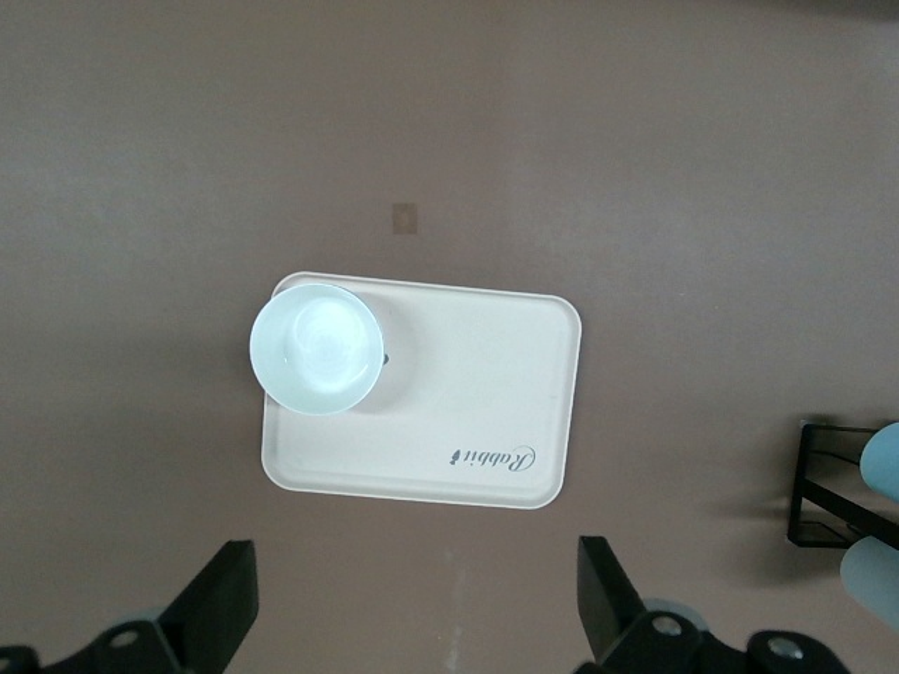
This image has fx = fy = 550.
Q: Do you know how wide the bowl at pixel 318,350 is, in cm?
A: Edge to edge, the bowl at pixel 318,350 spans 11.9 cm.
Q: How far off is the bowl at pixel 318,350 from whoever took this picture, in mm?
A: The distance between the lens and the bowl at pixel 318,350 is 526 mm.
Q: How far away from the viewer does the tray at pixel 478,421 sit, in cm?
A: The tray at pixel 478,421 lies at roughly 55.9 cm from the camera.
